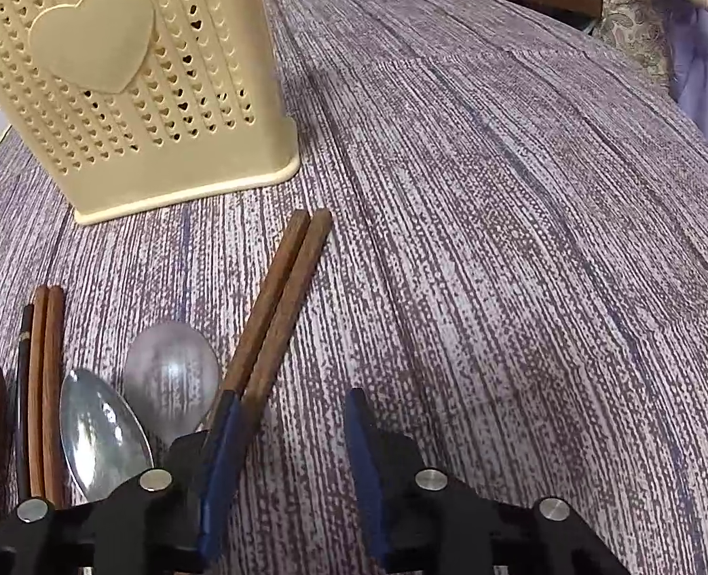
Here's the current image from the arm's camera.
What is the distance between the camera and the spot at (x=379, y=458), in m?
roughly 0.084 meters
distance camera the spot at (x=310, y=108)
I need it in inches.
roughly 9.5 inches
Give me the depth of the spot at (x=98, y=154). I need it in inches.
roughly 6.6 inches
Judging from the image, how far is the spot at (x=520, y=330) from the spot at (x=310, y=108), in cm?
roughly 18.2 centimeters
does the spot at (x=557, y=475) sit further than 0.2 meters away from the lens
no
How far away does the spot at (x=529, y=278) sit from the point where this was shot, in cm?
roughly 15.4 centimeters
